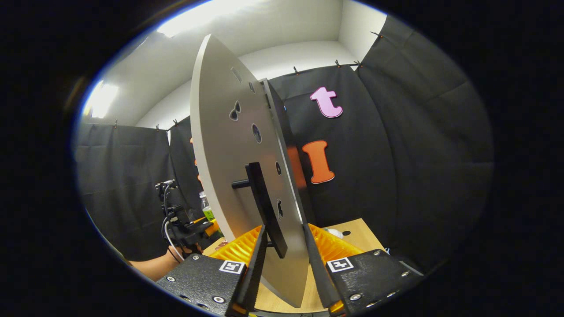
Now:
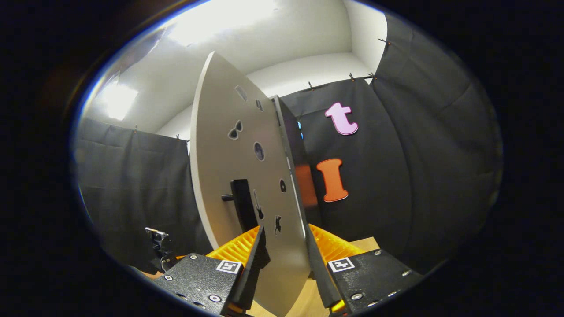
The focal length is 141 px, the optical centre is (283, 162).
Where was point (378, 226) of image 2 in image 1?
[365, 208]
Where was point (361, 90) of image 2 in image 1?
[346, 76]
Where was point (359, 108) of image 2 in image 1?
[344, 93]
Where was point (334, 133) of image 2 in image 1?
[319, 115]
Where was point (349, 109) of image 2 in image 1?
[334, 93]
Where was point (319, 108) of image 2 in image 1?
[304, 92]
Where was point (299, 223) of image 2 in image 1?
[295, 206]
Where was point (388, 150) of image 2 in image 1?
[372, 134]
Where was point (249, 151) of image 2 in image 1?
[248, 133]
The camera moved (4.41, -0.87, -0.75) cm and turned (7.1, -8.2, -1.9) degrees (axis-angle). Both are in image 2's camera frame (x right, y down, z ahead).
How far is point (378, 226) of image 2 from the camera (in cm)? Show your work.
Same point in image 1: (365, 208)
Lens distortion: too large to triangulate
Depth by eye: about 78.8 cm
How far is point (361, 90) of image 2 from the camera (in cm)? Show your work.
Same point in image 1: (346, 76)
Lens distortion: too large to triangulate
Depth by eye: about 102.8 cm
